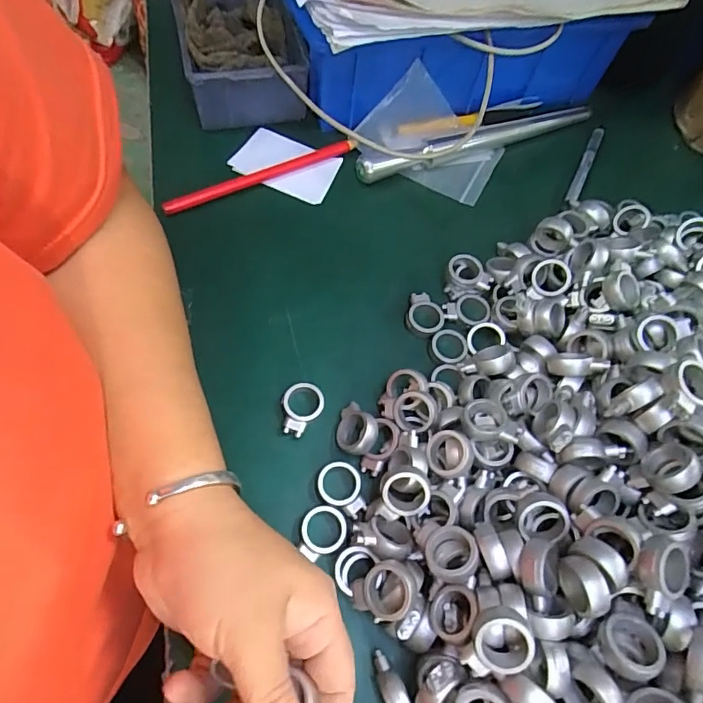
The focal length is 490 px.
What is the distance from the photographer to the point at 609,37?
0.390m

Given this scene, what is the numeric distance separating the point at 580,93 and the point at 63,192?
44.1 centimetres

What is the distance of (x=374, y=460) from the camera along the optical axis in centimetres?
29.6

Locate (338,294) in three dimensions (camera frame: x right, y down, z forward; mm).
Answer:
(-9, -41, 357)

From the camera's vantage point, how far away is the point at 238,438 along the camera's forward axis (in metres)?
0.304

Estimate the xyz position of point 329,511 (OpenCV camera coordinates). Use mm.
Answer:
(-13, 92, 284)

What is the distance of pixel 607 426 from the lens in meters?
0.270

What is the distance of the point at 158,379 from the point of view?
0.766 feet

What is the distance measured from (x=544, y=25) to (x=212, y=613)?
0.432 meters

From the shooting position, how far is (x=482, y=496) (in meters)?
0.275

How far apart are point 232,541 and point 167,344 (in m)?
0.103

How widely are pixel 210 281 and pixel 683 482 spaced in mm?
314

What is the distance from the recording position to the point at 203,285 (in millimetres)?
359

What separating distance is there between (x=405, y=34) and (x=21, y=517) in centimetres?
34.6

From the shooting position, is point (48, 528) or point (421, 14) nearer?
point (48, 528)

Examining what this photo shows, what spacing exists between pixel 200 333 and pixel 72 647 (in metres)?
0.191

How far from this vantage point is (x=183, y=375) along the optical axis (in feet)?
0.794

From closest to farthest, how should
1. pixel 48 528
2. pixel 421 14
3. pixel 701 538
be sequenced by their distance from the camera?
pixel 48 528, pixel 701 538, pixel 421 14

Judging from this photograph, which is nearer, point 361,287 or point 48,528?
point 48,528

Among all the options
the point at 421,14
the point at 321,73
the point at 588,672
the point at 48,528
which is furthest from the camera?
the point at 321,73

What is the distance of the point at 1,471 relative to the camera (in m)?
0.159

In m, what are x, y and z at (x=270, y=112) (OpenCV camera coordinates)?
(-0.068, -0.201, 0.415)

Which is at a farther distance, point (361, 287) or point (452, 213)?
point (452, 213)
